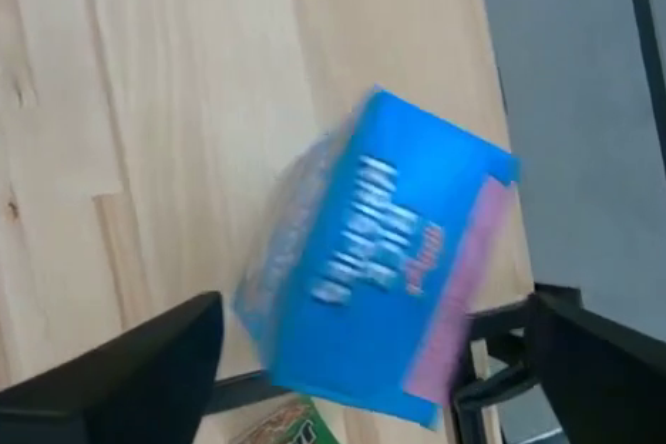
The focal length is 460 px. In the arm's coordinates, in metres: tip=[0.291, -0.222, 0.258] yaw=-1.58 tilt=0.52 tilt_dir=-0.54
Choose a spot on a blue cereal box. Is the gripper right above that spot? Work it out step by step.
Blue cereal box: at (363, 283)
Spot straight below the gripper: (379, 314)
Error right in the image ≈ -0.008 m
Error up in the image ≈ 0.007 m
Image right, in the arm's axes = (cos(yaw), sin(yaw)) = (cos(-1.58), sin(-1.58)) = (-0.009, -1.000)
Image up, in the arm's axes = (-sin(yaw), cos(yaw)) = (1.000, -0.009)
Move = error right · image right + error up · image up = -0.008 · (-0.009, -1.000) + 0.007 · (1.000, -0.009) = (0.007, 0.008) m
Target = tip + move = (0.291, -0.222) + (0.007, 0.008) = (0.298, -0.214) m
Length of the move = √(0.007² + 0.008²) = 0.011 m
Lined up (within 0.02 m)? 0.011 < 0.02, so yes
